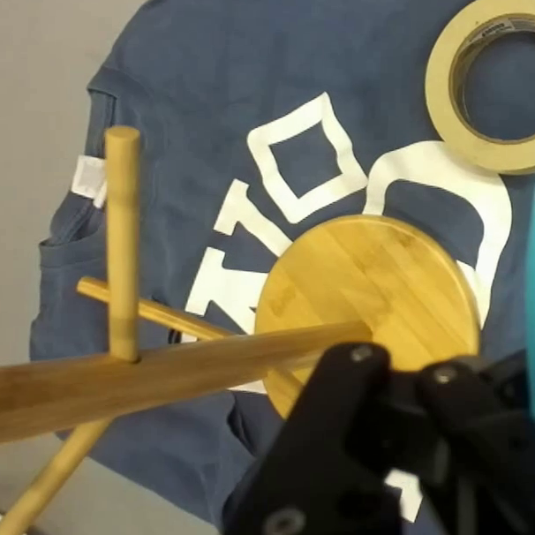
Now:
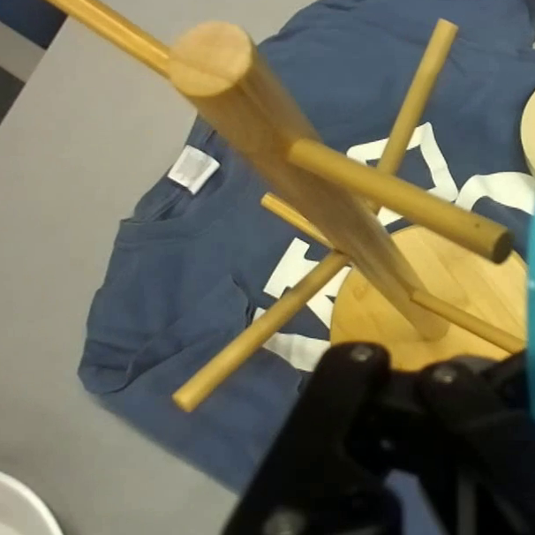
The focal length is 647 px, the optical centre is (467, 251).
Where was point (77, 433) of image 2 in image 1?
[48, 463]
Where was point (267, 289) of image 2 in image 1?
[189, 307]
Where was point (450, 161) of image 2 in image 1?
[354, 138]
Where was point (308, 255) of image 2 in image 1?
[225, 264]
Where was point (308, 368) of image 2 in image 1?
[239, 391]
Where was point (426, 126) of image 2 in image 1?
[324, 96]
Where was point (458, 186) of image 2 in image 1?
[366, 170]
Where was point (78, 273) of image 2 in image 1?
[16, 301]
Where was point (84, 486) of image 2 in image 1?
[64, 512]
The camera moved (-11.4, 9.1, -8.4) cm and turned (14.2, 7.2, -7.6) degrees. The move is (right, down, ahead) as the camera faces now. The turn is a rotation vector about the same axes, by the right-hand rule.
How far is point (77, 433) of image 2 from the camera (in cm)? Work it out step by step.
Same point in image 1: (48, 463)
Lens distortion: small
Without the rotation = (48, 463) rotated by (-14.2, -7.2, 7.6) degrees = (-184, 615)
Parallax in x = -184 - 77 = -261 px
Pixels from centre = -184 - 467 = -651 px
Depth = (focal length * move right - pixels from centre * move ahead) / parallax = (647 * (-11.4) - (-651) * (-8.4)) / (-261) = (-7375.8 - 5468.4) / (-261) = -12844.2 / (-261) = 49.2 cm
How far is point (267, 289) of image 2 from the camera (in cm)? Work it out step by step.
Same point in image 1: (189, 307)
Lens distortion: small
Without the rotation = (189, 307) rotated by (-14.2, -7.2, 7.6) degrees = (53, 436)
Parallax in x = 53 - 267 = -214 px
Pixels from centre = 53 - 467 = -414 px
Depth = (focal length * move right - pixels from centre * move ahead) / parallax = (647 * (-11.4) - (-414) * (-8.4)) / (-214) = (-7375.8 - 3477.6) / (-214) = -10853.4 / (-214) = 50.7 cm
